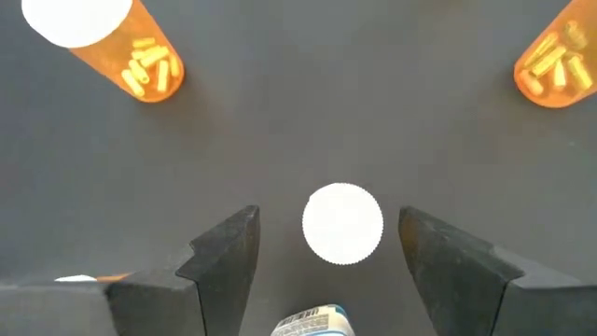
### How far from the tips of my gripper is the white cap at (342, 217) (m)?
0.009 m.

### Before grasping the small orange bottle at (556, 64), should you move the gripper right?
Yes.

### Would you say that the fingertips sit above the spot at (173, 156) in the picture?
No.

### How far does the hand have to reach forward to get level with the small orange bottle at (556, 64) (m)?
0.060 m.

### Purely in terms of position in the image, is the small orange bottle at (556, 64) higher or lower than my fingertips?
Higher.

